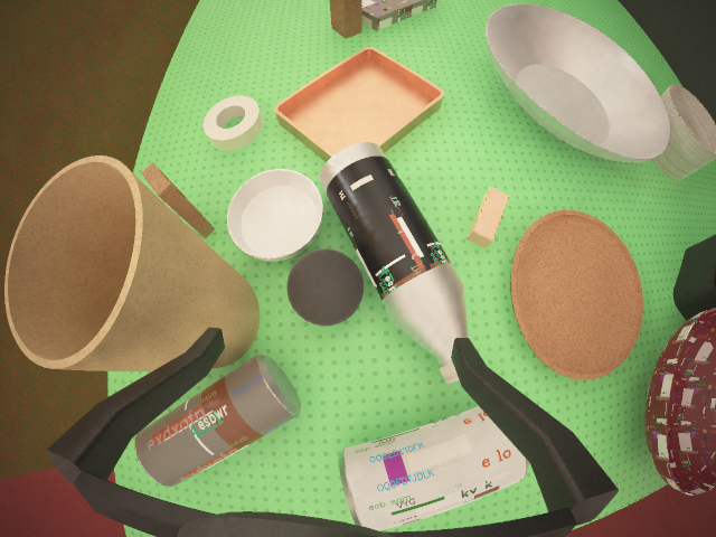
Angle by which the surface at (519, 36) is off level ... 45°
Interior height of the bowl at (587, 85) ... 0.063 m
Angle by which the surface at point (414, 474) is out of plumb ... 69°
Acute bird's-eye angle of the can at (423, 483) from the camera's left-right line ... 16°
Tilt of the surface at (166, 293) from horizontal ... 89°
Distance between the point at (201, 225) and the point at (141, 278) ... 0.180 m
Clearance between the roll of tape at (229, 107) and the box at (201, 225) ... 0.068 m
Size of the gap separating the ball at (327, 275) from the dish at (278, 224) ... 0.010 m
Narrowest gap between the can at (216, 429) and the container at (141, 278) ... 0.010 m
